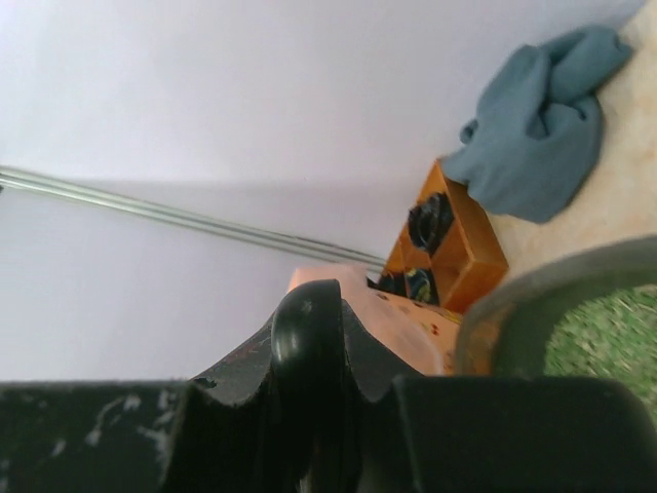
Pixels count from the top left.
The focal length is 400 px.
- From the camera, how far is point (202, 248)? Roughly is fine.
- Approx. 974 millimeters
- What's the depth of point (423, 36) in this frame? Roughly is fine.
- Approx. 479 millimeters
- I'd like to know which is nearer the camera: point (389, 345) or point (442, 230).
- Point (389, 345)
- Work out how far point (56, 175) is from the camera's viewpoint. Roughly is fine.
- Approx. 917 millimeters
- What distance is point (183, 70) from the camera at? Roughly is fine.
- Approx. 590 millimeters
